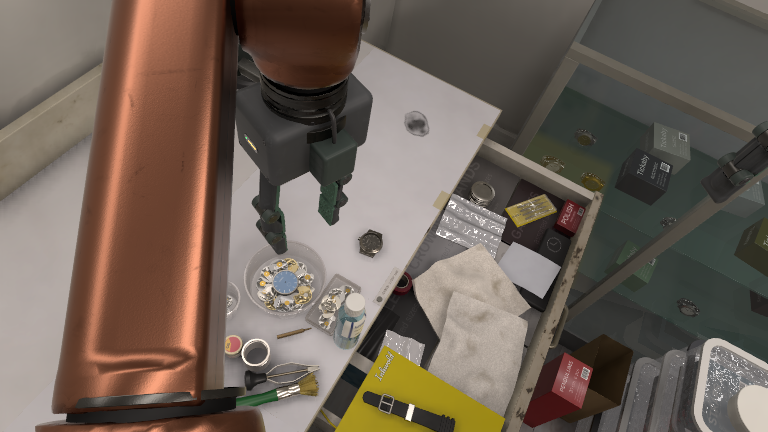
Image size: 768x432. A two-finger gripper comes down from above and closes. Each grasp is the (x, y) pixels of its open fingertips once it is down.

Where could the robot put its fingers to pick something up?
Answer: [[365, 260], [374, 227]]

